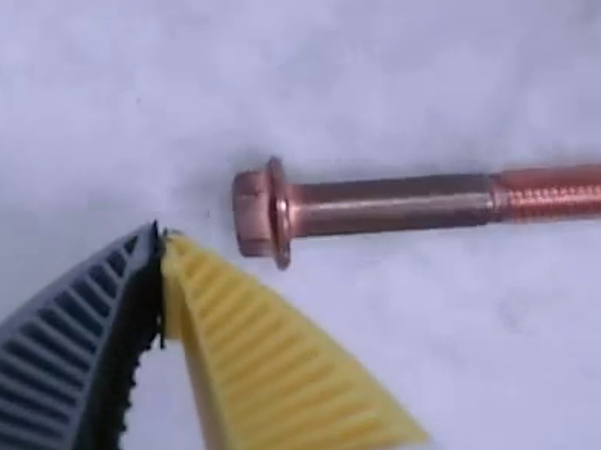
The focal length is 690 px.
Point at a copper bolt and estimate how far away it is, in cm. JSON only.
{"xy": [439, 204], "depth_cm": 12.6}
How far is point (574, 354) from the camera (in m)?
0.144
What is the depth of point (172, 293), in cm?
11.8
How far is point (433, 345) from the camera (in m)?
0.146
